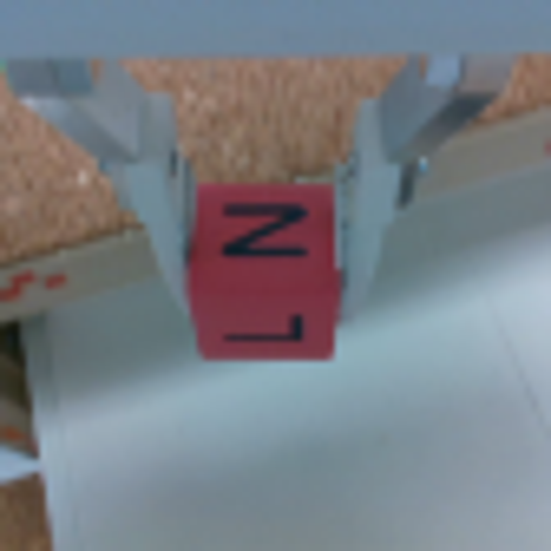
(1) how far is the surface at column 482, row 154 from the surface at column 508, row 409 in real life
Use centimetres.
Solution: 11.6 cm
(2) how far is the surface at column 331, row 167 from the surface at column 324, row 318 in real life
Use centimetres.
Solution: 7.3 cm
(3) how far is the surface at column 436, row 324 from the surface at column 252, row 396 in real life
Use centimetres.
Solution: 9.0 cm
(4) What is the distance between the camera and the surface at column 436, row 324 (centimetres)?
Solution: 31.7 cm
